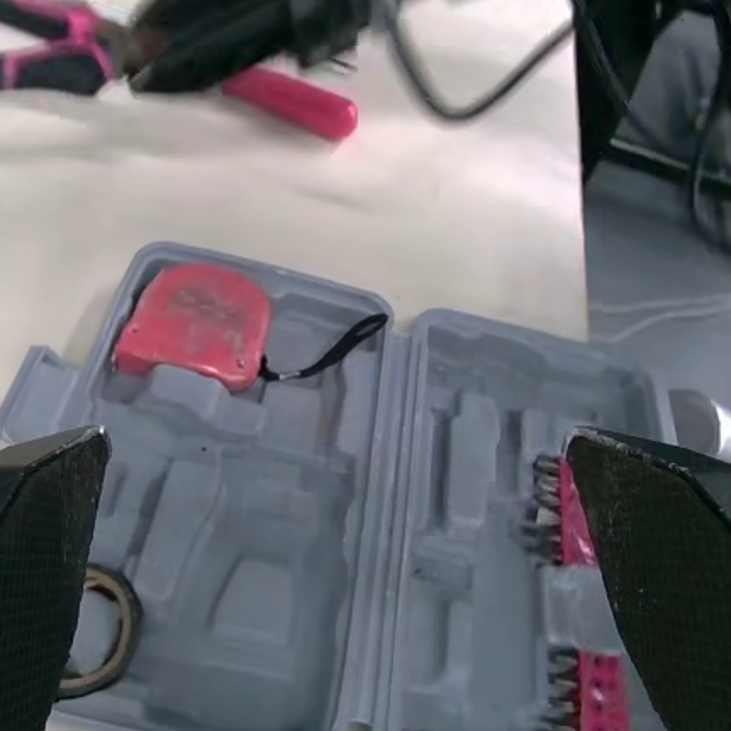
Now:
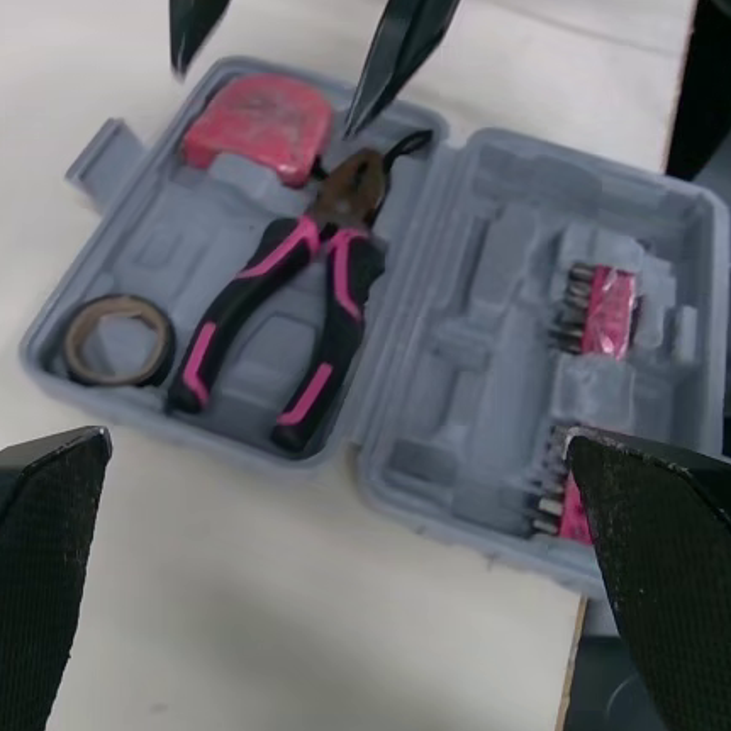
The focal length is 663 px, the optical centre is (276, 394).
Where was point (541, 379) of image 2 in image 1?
[528, 594]
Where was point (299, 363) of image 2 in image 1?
[281, 619]
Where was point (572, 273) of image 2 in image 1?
[537, 466]
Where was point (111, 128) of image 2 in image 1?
[35, 358]
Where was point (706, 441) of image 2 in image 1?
hidden
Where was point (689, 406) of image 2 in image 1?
hidden
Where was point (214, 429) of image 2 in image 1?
[203, 723]
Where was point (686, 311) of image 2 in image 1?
hidden
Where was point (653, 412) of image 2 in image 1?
hidden
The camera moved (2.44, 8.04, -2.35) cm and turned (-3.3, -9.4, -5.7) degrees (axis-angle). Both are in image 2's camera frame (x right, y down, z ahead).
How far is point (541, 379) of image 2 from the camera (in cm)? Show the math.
In image 1: (528, 594)
Lens distortion: small
Without the rotation = (528, 594) rotated by (3.3, 9.4, 5.7) degrees = (635, 598)
Disparity in y = 598 − 379 = 219 px
Pixels from centre = 598 − 394 = 204 px
Depth = (focal length × move down − pixels from centre × move ahead) / disparity = (663 × 8.04 − 204 × (-2.35)) / 219 = (5330.52 − (-479.4)) / 219 = 5809.92 / 219 = 26.5 cm
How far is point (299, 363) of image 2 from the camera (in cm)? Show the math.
In image 1: (281, 619)
Lens distortion: small
Without the rotation = (281, 619) rotated by (3.3, 9.4, 5.7) degrees = (369, 584)
Disparity in y = 584 − 363 = 221 px
Pixels from centre = 584 − 394 = 190 px
Depth = (focal length × move down − pixels from centre × move ahead) / disparity = (663 × 8.04 − 190 × (-2.35)) / 221 = (5330.52 − (-446.5)) / 221 = 5777.02 / 221 = 26.1 cm
